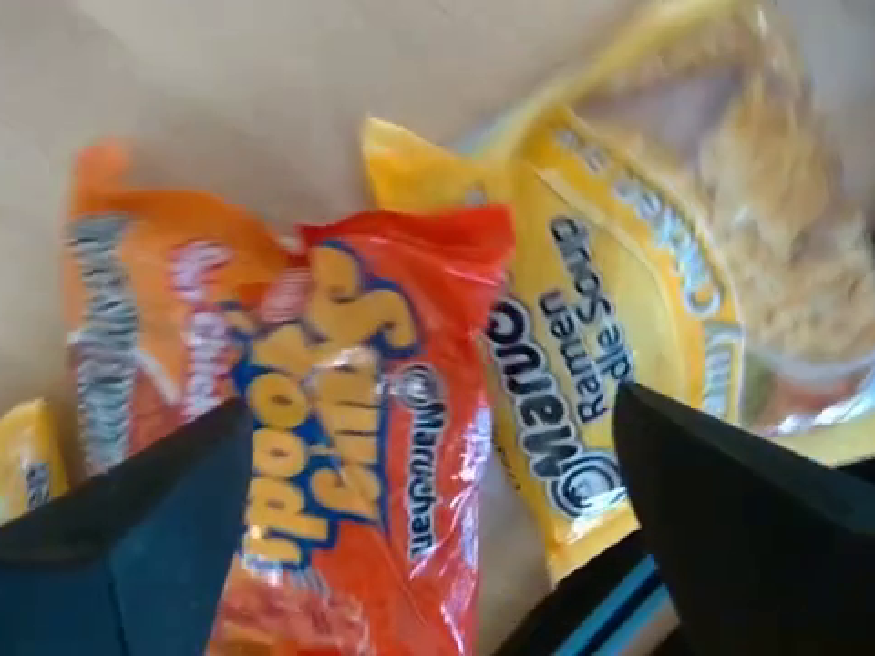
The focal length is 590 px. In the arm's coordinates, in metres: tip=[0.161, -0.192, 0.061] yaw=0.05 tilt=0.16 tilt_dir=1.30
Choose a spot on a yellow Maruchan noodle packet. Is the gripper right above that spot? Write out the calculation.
Yellow Maruchan noodle packet: at (695, 279)
Going straight down, the gripper lands at: (409, 390)
Error right in the picture ≈ 0.075 m
Error up in the picture ≈ 0.022 m
Picture right, in the arm's axes = (cos(yaw), sin(yaw)) = (cos(0.05), sin(0.05)) = (0.999, 0.050)
Picture up, in the arm's axes = (-sin(yaw), cos(yaw)) = (-0.050, 0.999)
Move = error right × picture right + error up × picture up = 0.075 × (0.999, 0.050) + 0.022 × (-0.050, 0.999) = (0.074, 0.026) m
Goal = tip + move = (0.161, -0.192) + (0.074, 0.026) = (0.235, -0.166) m
Distance to move = √(0.074² + 0.026²) = 0.078 m
Lined up (within 0.02 m)? 0.078 ≥ 0.02, so no
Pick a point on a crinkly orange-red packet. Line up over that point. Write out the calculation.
Crinkly orange-red packet: at (360, 372)
Going straight down, the gripper lands at: (409, 390)
Error right in the picture ≈ -0.011 m
Error up in the picture ≈ 0.004 m
Picture right, in the arm's axes = (cos(yaw), sin(yaw)) = (cos(0.05), sin(0.05)) = (0.999, 0.050)
Picture up, in the arm's axes = (-sin(yaw), cos(yaw)) = (-0.050, 0.999)
Move = error right × picture right + error up × picture up = -0.011 × (0.999, 0.050) + 0.004 × (-0.050, 0.999) = (-0.011, 0.003) m
Goal = tip + move = (0.161, -0.192) + (-0.011, 0.003) = (0.150, -0.189) m
Distance to move = √((-0.011)² + 0.003²) = 0.011 m
Already lined up (within 0.02 m)? 0.011 < 0.02, so yes
